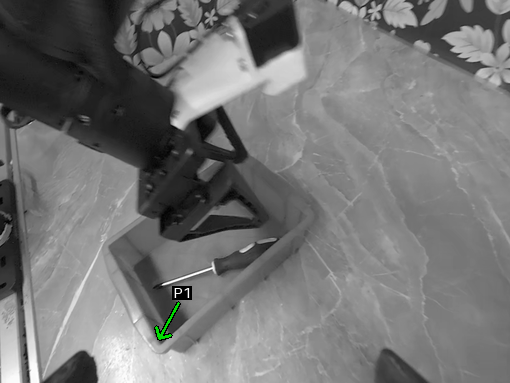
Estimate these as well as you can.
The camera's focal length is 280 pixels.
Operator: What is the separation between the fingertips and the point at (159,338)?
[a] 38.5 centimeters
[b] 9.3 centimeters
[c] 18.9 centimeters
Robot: c
